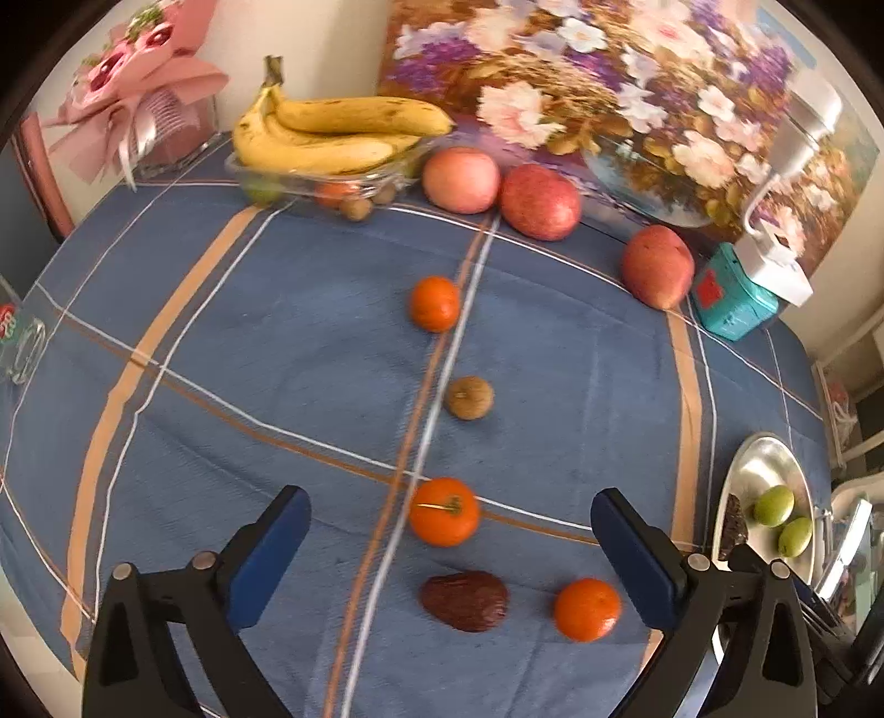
Q: Assuming the dark red date stays put, should the brown longan be carried down or up in the picture to reach it?
A: down
Q: In the image, should the orange tangerine move up or down to reach the brown longan?
A: up
Q: Is the brown longan narrow enough for the robot's fingers, which open to 0.048 m?
A: yes
